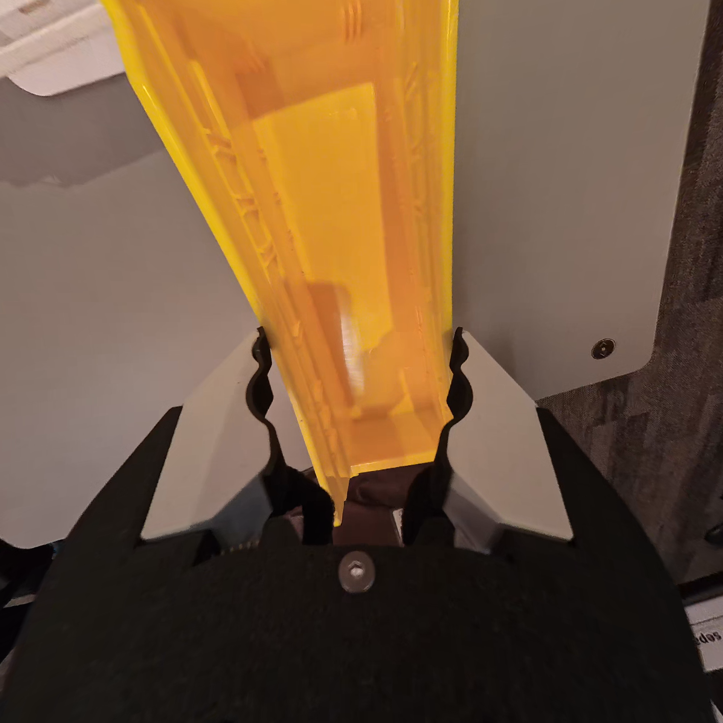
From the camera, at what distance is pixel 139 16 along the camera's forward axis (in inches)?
4.12

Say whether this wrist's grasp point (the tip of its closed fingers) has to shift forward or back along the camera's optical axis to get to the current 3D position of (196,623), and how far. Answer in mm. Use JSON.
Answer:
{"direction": "back", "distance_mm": 109}

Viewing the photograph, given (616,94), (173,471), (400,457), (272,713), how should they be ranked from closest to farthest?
(272,713)
(173,471)
(400,457)
(616,94)

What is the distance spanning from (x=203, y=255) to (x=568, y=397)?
4.825 ft

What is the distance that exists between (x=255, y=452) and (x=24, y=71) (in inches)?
17.73

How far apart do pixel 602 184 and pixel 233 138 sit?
41.1cm

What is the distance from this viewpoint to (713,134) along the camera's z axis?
2.853 ft

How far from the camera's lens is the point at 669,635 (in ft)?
0.152

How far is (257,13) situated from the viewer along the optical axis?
0.141 meters

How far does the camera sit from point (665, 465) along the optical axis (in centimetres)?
156.3

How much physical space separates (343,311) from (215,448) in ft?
0.628

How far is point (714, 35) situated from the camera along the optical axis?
0.765 metres

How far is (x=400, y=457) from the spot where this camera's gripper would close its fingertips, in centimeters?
14.1

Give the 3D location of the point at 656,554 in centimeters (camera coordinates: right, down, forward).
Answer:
(5.4, 3.6, 5.6)

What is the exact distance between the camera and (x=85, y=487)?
0.539 meters

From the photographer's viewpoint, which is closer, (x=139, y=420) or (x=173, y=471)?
(x=173, y=471)

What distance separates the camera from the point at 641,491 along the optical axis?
1.661 metres

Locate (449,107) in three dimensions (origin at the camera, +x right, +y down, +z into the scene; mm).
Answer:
(32, -93, 111)

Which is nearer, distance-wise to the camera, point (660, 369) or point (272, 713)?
point (272, 713)

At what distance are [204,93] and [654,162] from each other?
46.8 cm

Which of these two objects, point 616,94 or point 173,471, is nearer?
point 173,471

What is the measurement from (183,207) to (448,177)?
0.335 m

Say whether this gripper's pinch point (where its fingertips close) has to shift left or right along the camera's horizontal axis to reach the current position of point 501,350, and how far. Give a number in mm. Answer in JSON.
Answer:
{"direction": "right", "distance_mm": 210}

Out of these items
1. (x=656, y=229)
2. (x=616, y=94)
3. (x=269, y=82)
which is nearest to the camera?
(x=269, y=82)

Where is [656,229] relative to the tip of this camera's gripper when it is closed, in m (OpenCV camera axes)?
(0.372, -0.151, 0.230)

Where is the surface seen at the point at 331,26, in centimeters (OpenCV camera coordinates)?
(-1.5, -17.1, 15.4)

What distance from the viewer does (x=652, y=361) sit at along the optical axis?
1246 millimetres
